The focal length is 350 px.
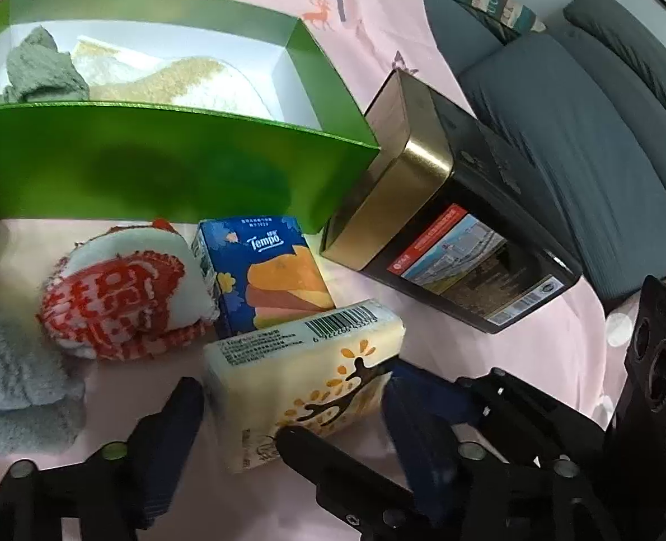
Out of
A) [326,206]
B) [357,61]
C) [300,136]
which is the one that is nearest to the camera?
[300,136]

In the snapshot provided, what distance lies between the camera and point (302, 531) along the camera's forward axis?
0.365 feet

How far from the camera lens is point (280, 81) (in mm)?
271

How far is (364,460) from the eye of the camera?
143mm

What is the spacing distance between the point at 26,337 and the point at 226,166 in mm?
105

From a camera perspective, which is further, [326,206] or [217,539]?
[326,206]

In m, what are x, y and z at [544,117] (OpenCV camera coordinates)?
(0.479, -0.343, 0.608)

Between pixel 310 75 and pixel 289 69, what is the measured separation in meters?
0.048

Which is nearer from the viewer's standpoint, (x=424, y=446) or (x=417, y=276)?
(x=424, y=446)

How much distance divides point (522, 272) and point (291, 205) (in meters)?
0.135

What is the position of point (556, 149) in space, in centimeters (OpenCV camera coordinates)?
(48.6, -26.4, 59.6)

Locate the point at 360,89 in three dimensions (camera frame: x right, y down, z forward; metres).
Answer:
(0.038, -0.216, 0.372)

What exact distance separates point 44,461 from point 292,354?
105 millimetres

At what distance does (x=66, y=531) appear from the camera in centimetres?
6.7

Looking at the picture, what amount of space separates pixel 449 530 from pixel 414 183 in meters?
0.133

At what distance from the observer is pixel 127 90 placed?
5.54 inches

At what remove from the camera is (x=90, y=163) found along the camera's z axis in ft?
0.370

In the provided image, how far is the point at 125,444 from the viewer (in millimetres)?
69

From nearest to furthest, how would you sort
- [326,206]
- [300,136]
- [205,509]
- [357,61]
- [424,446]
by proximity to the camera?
[424,446], [205,509], [300,136], [326,206], [357,61]

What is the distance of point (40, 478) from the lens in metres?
0.049

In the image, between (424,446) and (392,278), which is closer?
(424,446)

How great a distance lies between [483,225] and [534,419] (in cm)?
9.7

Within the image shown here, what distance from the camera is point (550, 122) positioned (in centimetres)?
60.2
